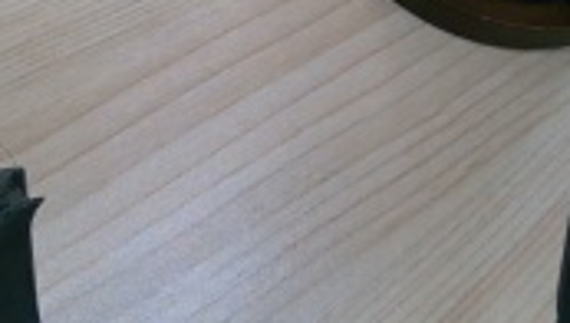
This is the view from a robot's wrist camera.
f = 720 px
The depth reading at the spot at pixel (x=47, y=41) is 20.1 cm.
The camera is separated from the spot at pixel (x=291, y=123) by 20.1 cm.
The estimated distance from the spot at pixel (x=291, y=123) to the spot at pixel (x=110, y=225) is 5.8 cm.
